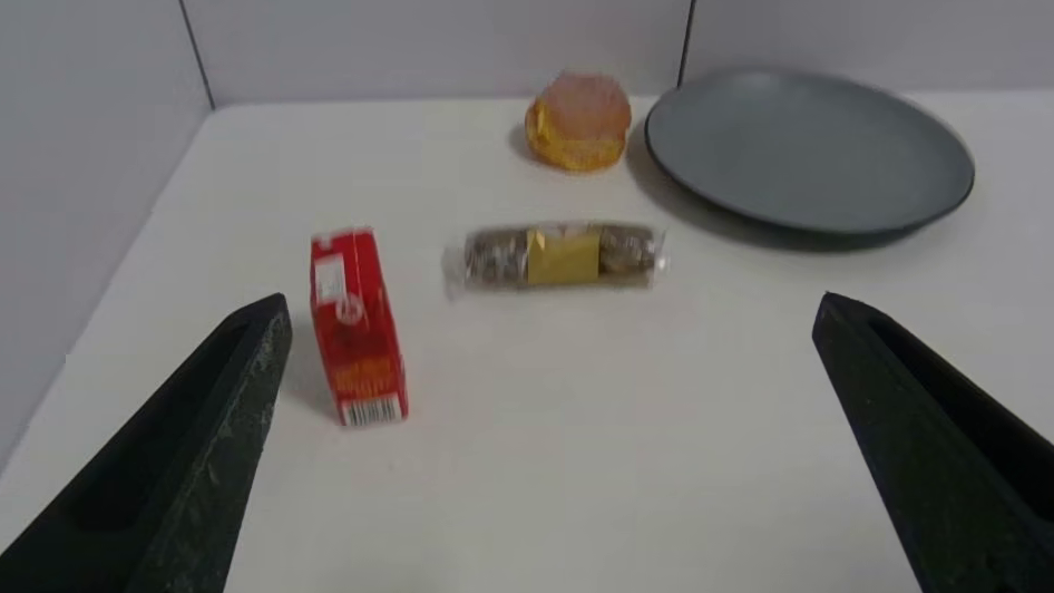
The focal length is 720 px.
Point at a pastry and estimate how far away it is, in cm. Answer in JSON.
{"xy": [576, 120], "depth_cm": 50.0}
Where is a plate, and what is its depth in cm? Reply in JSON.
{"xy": [809, 148], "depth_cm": 53.3}
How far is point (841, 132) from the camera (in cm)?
54.6
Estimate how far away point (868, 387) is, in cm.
10.4
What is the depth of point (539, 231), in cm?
42.6
